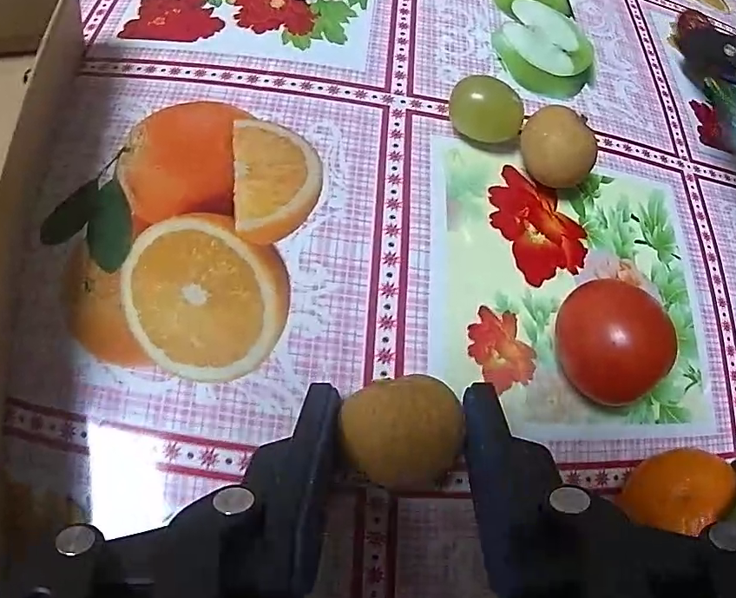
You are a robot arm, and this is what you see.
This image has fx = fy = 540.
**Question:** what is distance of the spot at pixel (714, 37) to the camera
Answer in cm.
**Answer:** 17.5

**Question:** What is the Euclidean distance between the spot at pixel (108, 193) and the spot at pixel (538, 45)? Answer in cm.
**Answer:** 17.5

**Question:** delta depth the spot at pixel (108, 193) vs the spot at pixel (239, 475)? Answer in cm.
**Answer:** 2.2

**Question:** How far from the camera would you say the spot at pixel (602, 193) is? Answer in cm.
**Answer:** 17.3

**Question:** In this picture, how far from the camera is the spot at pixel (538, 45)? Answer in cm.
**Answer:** 19.8

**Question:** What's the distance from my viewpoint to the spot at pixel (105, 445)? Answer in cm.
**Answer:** 11.8

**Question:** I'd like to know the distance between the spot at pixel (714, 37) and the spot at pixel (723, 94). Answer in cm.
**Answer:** 5.1

